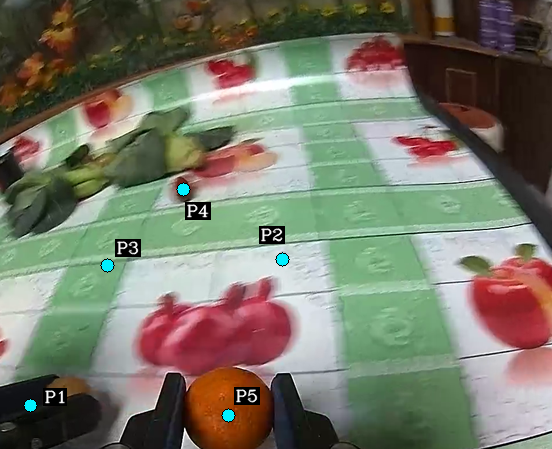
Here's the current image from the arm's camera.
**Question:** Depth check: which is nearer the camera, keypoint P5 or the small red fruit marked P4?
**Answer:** Keypoint P5.

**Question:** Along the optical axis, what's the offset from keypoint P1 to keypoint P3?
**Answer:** 4.7 inches.

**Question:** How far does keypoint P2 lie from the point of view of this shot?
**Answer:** 8.7 inches.

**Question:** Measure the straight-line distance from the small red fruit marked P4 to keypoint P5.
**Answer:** 8.8 inches.

